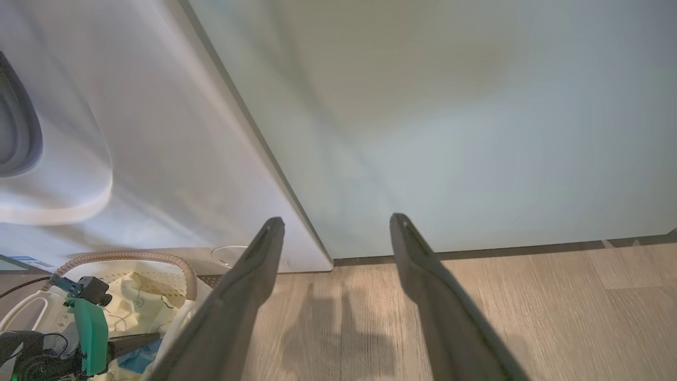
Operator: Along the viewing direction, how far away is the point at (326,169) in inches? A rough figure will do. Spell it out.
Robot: eight inches
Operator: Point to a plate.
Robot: not visible
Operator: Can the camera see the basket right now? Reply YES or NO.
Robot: YES
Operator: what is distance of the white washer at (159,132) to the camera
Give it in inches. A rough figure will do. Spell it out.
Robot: seven inches
